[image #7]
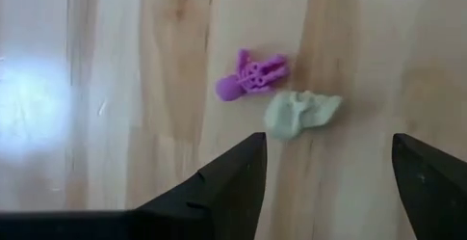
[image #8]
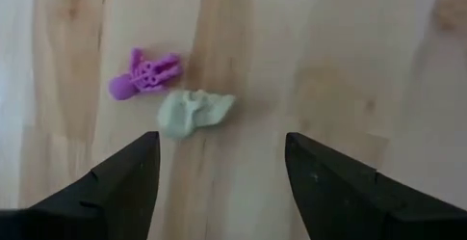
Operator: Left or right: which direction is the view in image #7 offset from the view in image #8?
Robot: left
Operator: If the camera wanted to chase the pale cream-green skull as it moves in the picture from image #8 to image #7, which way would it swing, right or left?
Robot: right
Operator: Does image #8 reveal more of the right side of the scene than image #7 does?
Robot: yes
